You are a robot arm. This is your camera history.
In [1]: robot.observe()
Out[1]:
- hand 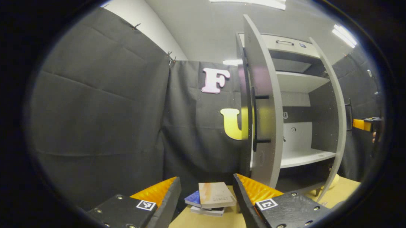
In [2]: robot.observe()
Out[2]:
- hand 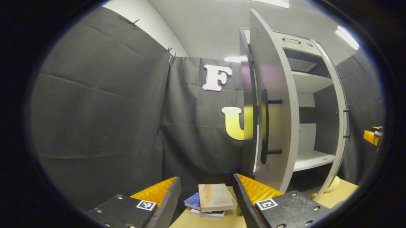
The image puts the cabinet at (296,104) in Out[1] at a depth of 0.621 meters.
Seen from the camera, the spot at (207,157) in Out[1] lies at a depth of 0.894 meters.
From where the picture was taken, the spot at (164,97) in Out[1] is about 1.030 meters away.
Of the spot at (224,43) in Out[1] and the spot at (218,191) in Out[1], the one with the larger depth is the spot at (224,43) in Out[1].
